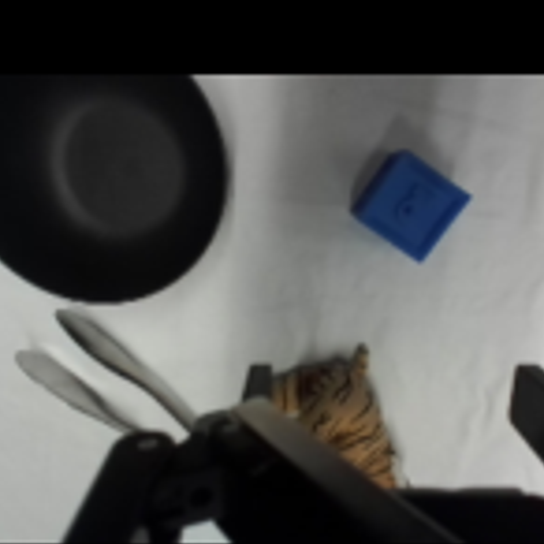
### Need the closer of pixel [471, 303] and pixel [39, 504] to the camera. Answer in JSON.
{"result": "pixel [471, 303]"}

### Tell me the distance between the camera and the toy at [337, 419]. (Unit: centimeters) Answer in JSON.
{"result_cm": 36.9}

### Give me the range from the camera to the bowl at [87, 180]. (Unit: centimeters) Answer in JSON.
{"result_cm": 36.1}

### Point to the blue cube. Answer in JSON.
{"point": [411, 203]}

